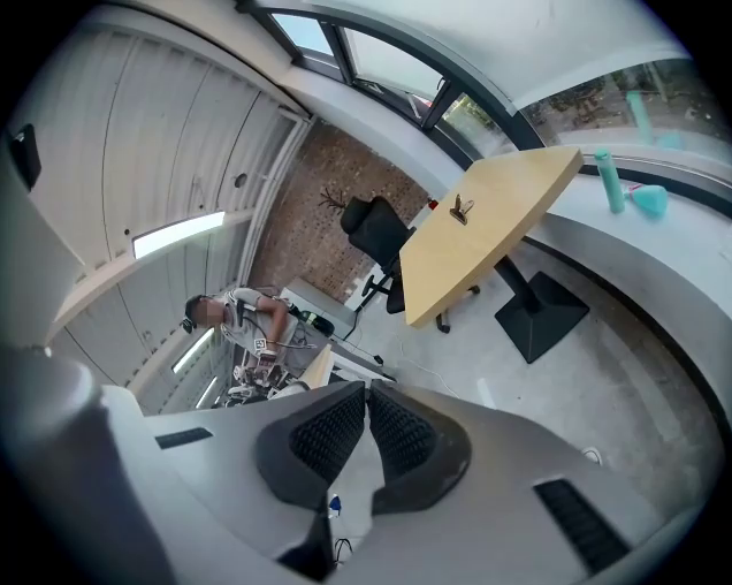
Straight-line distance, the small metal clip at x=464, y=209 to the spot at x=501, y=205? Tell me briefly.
Just about 0.18 m.

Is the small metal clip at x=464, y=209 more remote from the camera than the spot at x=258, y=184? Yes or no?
No.

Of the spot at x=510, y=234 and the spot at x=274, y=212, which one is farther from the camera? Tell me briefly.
The more distant is the spot at x=274, y=212.

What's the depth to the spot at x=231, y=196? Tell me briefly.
Roughly 2.12 m.

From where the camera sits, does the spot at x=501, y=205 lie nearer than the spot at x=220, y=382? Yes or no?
Yes.

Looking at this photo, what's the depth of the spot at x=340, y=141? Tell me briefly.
Close to 2.24 m.

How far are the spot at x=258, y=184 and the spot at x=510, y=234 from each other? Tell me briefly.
They're about 3.62 m apart.

